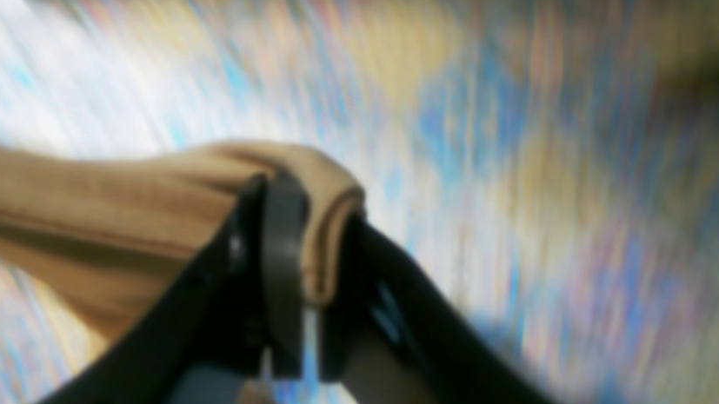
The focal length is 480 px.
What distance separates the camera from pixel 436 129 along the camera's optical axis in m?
0.453

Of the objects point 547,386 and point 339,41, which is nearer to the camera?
point 547,386

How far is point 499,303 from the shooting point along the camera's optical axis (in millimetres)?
389

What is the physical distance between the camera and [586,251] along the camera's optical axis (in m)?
0.405

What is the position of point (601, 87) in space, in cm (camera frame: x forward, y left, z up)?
(46.6, -21.3, 10.1)

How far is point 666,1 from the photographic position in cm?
49.9

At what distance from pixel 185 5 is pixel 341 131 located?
23.8cm

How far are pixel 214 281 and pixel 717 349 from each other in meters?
0.419

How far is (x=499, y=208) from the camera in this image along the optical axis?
16.59 inches

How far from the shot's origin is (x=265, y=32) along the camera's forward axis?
1.656 feet

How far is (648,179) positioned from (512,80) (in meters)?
0.142

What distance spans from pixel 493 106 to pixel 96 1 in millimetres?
446

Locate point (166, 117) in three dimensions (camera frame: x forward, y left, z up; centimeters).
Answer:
(46.6, 19.4, 8.4)

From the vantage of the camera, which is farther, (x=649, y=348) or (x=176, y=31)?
(x=176, y=31)

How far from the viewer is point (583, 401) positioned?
357mm

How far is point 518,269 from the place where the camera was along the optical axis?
40.0 centimetres

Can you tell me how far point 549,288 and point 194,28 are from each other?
430 mm

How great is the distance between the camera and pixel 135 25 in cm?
51.2

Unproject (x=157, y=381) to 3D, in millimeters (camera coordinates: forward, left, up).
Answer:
(58, 26, -24)

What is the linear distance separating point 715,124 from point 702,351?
0.197m
